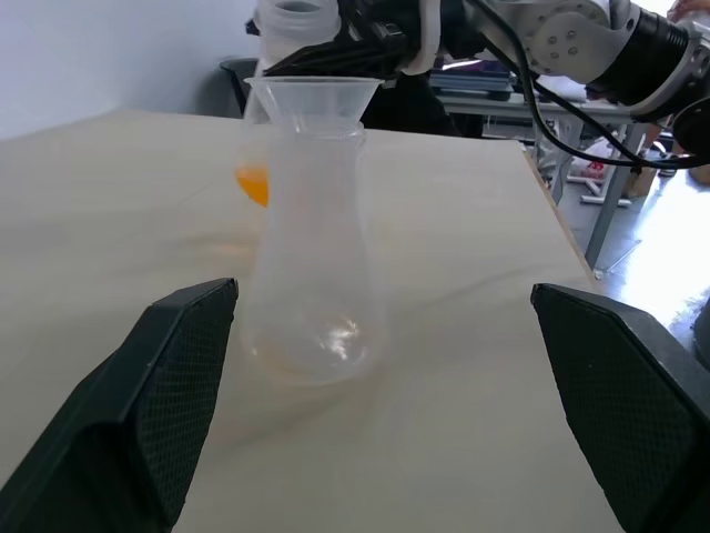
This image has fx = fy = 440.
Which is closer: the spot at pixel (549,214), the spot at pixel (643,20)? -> spot at pixel (643,20)
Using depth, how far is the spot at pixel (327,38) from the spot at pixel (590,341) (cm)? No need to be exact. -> 22
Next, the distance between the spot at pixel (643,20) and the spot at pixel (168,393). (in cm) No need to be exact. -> 34
